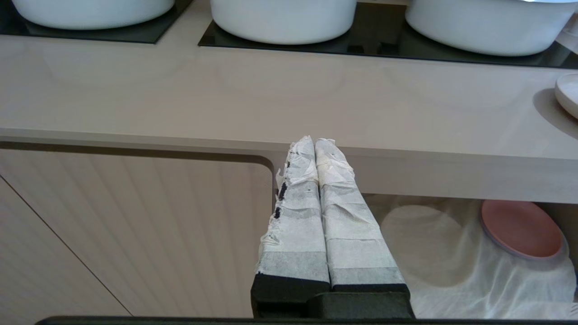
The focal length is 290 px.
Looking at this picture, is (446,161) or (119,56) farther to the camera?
(119,56)

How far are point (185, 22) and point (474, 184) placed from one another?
66.5cm

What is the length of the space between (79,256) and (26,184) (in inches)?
8.95

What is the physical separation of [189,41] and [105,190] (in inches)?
13.05

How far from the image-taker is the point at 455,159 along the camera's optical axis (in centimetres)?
39.7

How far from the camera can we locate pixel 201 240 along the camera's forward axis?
1.812 ft

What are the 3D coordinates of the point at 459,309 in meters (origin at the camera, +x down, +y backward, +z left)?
(0.362, -0.735, -0.426)

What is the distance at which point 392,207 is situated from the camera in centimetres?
87.1

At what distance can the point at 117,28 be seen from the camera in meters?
0.624

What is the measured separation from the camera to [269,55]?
0.570m

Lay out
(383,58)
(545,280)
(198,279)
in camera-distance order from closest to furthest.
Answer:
1. (383,58)
2. (198,279)
3. (545,280)

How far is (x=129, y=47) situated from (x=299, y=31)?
0.329 metres

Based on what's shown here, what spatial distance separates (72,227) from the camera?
1.780 feet

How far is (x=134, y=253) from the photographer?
59.7 cm

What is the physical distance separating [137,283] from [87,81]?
0.477 m

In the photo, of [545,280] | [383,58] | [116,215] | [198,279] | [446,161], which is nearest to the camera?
[446,161]

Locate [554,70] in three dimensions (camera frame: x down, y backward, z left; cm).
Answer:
(-18.8, -58.8, -52.8)

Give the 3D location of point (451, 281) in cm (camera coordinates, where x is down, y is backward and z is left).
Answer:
(28.2, -71.2, -39.3)

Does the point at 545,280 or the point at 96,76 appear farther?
the point at 545,280

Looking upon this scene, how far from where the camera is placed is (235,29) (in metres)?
0.597

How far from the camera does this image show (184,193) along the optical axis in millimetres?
456

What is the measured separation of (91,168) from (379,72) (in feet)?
1.637

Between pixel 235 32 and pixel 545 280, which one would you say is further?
pixel 545 280
